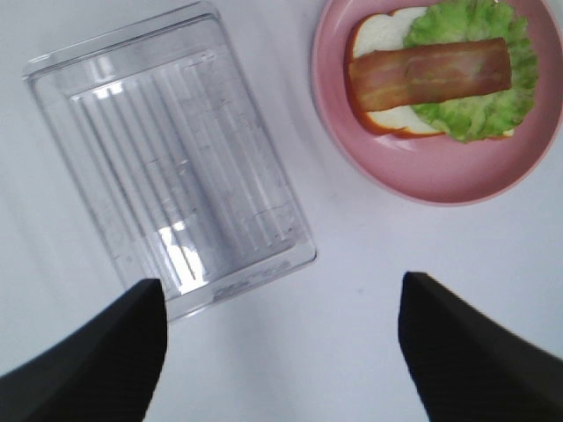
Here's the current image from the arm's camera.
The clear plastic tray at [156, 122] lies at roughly 33.8 centimeters from the camera.
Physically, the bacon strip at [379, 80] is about 12.5 centimeters in length.
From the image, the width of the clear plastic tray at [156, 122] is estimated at 14.7 centimeters.
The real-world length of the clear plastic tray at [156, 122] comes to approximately 21.2 centimeters.
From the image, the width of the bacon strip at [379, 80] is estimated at 4.2 centimeters.
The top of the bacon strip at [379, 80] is 3.6 centimeters above the table.
